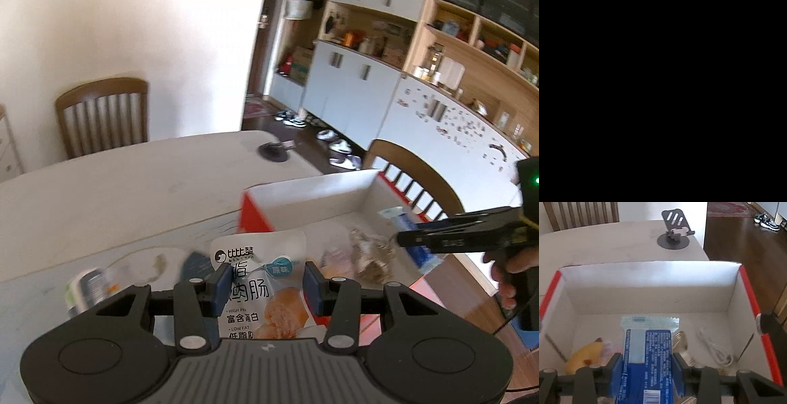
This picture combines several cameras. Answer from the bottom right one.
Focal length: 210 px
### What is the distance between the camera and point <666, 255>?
48.8 centimeters

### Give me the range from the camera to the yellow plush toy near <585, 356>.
25.9 centimeters

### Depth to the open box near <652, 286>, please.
32.0 centimeters

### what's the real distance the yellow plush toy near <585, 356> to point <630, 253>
30.5 centimeters

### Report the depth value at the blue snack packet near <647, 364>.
14.0 centimeters

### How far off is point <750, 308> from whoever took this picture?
24.8 centimeters

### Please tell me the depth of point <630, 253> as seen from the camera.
49.4 centimeters

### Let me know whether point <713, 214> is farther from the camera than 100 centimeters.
Yes

